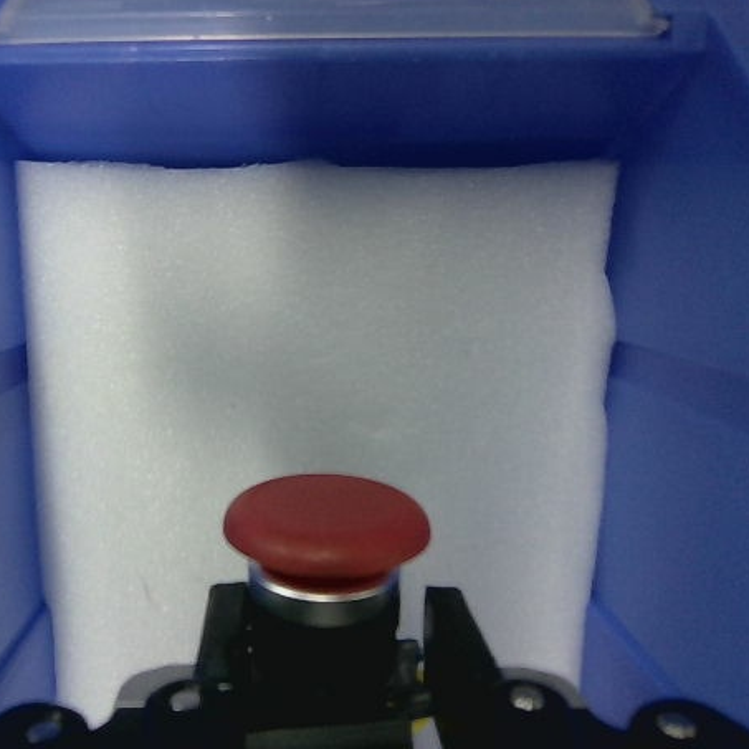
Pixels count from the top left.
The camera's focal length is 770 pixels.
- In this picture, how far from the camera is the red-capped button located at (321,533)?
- 0.132 m
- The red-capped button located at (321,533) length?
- 0.037 m
